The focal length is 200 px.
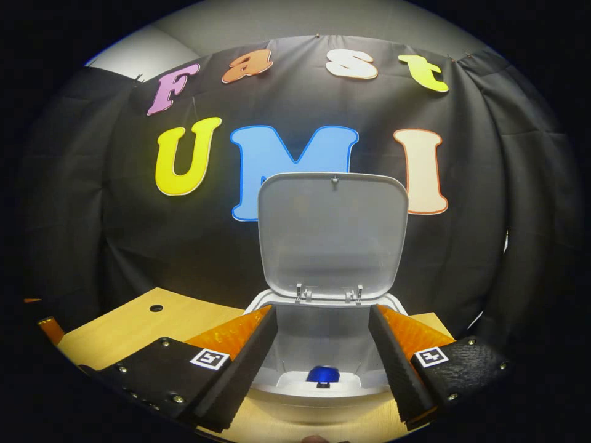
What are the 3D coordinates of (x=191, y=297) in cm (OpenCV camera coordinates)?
(-40.5, 31.3, 61.5)

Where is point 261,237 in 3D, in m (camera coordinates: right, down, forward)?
(-0.047, 0.025, 0.266)

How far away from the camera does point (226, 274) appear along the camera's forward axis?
0.573 m

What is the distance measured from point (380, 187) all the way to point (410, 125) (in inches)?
16.12

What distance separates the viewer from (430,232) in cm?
46.7

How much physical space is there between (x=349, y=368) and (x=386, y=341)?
0.307m

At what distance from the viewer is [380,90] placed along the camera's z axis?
17.07 inches

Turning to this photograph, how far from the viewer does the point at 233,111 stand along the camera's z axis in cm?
51.1

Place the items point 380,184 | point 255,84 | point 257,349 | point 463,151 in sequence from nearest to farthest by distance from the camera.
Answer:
point 257,349, point 380,184, point 463,151, point 255,84

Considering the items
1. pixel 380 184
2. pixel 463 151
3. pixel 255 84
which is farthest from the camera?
pixel 255 84

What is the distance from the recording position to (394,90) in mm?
425

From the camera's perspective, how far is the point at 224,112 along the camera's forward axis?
0.516 meters

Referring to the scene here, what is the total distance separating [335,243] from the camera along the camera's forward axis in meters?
0.251

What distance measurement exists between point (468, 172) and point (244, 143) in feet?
2.251

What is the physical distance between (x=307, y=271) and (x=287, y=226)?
0.253ft

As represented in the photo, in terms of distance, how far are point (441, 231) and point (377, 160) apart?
0.301 m

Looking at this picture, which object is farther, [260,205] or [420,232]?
[420,232]

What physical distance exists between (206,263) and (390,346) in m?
0.610

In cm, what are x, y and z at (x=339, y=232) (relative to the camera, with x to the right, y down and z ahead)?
(5.6, 1.6, 24.6)

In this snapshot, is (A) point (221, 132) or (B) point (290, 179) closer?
(B) point (290, 179)

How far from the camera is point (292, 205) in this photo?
0.805 feet

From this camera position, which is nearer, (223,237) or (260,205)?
(260,205)

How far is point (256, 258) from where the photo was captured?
1.801 ft
